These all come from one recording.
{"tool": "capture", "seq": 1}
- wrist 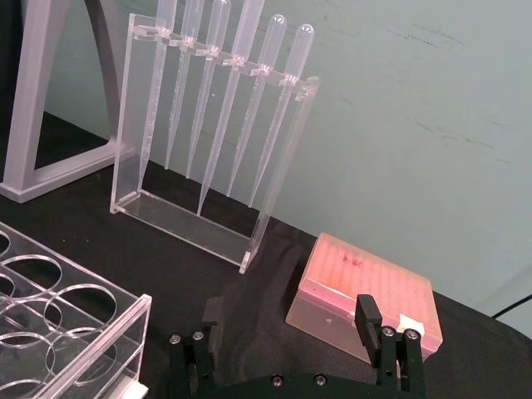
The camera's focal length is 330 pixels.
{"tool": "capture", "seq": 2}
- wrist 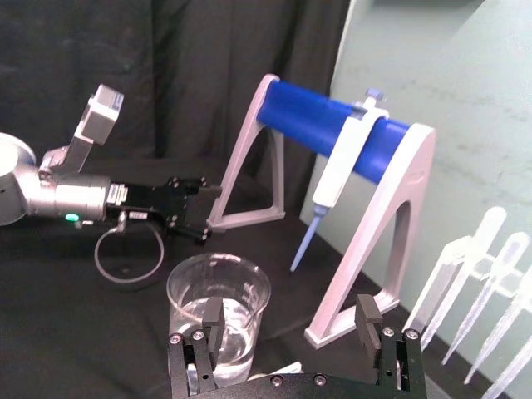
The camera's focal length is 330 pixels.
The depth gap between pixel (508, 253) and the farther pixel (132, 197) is 14 cm.
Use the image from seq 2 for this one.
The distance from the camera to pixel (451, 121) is 69 cm.
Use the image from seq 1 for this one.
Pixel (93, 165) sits 39 cm from the camera.
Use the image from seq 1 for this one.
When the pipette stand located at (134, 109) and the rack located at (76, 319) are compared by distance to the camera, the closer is the rack.
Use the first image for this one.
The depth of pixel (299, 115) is 26 cm.
